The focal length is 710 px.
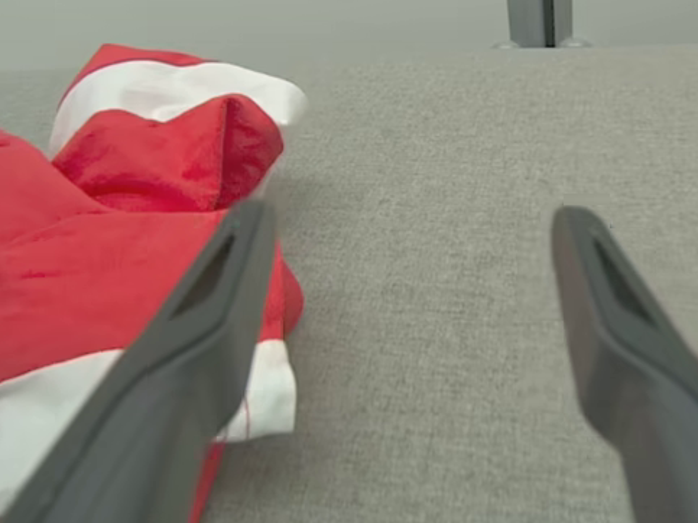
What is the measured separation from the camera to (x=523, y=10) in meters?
0.679

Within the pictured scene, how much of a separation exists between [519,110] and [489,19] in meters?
0.400

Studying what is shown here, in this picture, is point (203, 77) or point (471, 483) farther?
point (203, 77)

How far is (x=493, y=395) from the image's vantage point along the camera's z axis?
209mm

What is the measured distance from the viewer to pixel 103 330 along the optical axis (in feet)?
0.630

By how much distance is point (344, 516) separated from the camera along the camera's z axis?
0.635 feet

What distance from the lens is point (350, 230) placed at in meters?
0.281

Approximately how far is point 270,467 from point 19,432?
0.065m

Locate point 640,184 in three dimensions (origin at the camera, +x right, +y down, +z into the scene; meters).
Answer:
(0.116, -0.031, 0.271)

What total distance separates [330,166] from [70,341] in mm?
160

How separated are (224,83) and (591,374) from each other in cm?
21.6

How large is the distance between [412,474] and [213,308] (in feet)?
0.417

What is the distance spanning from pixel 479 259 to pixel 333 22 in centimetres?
57.1

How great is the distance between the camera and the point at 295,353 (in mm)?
239

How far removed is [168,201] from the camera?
0.238 metres

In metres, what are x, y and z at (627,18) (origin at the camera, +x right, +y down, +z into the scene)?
(0.270, -0.237, 0.648)

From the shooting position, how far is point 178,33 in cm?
83.3

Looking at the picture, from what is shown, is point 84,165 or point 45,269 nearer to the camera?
point 45,269

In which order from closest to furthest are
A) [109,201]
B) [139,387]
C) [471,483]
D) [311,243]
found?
[139,387], [471,483], [109,201], [311,243]

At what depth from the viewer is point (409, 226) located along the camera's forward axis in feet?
0.909

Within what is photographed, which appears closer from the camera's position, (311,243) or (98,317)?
(98,317)

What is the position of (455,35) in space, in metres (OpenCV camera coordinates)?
(0.110, -0.236, 0.712)

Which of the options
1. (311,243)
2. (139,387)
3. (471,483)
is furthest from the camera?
(311,243)
